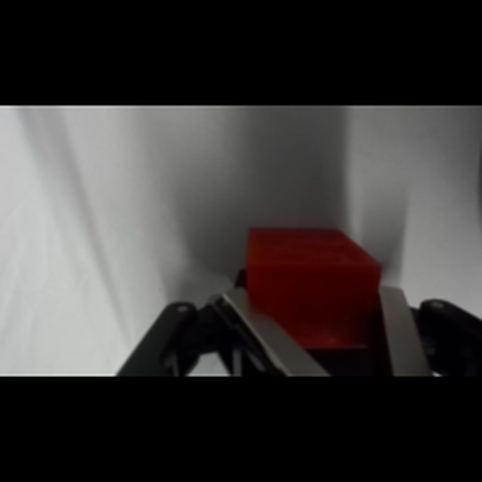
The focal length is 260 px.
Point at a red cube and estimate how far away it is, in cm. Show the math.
Position in the image: (319, 287)
Endpoints: (248, 289), (377, 289)
Apparent size = 377 - 248 = 129 px
True size: about 5.0 cm
Distance = focal length * true size / apparent size = 260 * 5.0 / 129 = 10.1 cm
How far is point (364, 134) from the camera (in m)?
0.13
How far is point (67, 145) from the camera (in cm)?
13.8
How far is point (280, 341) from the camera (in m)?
0.08
